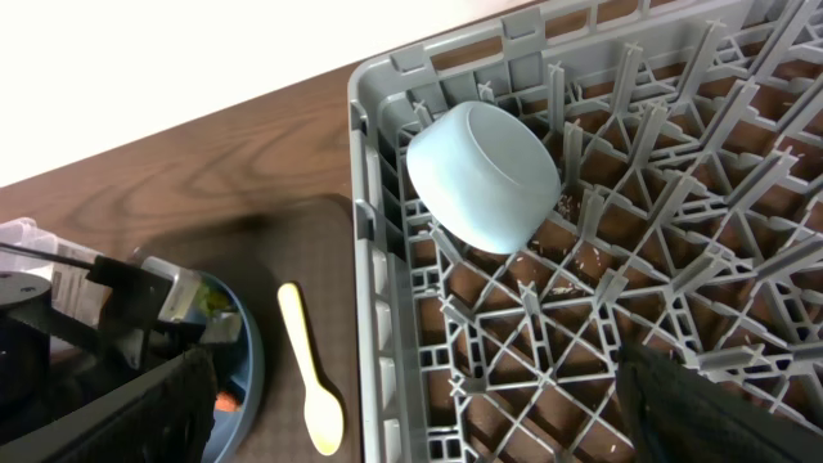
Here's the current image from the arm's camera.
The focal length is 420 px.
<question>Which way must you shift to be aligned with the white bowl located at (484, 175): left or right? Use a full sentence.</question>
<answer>The white bowl located at (484, 175) is positioned to the gripper's right.</answer>
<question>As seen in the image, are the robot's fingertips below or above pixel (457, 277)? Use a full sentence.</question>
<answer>In the image, the robot's fingertips are below pixel (457, 277).</answer>
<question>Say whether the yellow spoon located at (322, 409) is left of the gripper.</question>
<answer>yes</answer>
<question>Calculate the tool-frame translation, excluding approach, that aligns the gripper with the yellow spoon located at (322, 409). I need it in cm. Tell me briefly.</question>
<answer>It's 7cm to the left and 22cm down.</answer>
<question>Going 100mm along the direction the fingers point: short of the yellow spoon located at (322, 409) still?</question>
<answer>yes</answer>
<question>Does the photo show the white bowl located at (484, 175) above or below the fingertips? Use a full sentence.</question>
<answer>In the photo, the white bowl located at (484, 175) is above the fingertips.</answer>
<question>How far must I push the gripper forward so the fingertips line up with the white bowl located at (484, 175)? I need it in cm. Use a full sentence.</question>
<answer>For the fingertips to be even with the white bowl located at (484, 175), the arm must advance 20cm.</answer>
